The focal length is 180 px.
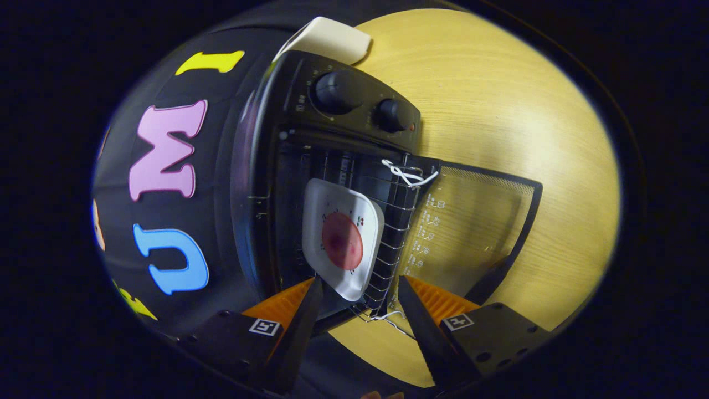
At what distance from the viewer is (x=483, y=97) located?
140 millimetres

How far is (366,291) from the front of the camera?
0.23 meters

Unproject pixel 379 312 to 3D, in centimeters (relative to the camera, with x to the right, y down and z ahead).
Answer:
(2.9, 17.9, 22.3)

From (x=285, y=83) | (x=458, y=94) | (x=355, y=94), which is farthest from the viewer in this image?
(x=458, y=94)

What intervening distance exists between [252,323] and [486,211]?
23.1 centimetres

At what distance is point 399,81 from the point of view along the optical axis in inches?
8.51

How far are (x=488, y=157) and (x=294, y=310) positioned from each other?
23.9 centimetres

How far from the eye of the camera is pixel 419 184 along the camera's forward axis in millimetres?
160

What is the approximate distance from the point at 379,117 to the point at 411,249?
19.2cm

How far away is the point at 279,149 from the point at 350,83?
2.82 inches

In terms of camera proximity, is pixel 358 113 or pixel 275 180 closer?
pixel 275 180

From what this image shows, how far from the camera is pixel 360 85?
0.342ft

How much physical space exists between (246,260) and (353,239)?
0.382ft

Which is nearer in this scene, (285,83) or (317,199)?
(285,83)

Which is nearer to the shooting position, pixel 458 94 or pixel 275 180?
pixel 275 180

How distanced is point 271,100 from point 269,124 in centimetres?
1.9

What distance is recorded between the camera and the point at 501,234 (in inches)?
6.07

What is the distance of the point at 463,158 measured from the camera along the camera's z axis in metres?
0.18

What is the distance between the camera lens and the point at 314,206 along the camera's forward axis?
0.811 feet

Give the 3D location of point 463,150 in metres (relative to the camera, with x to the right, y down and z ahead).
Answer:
(0.122, -0.075, 0.177)

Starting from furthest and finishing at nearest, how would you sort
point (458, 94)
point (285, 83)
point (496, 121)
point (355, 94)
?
point (458, 94) → point (496, 121) → point (355, 94) → point (285, 83)

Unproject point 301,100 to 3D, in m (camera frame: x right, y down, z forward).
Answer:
(-0.037, -0.077, 0.091)

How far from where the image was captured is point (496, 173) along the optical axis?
0.15 metres
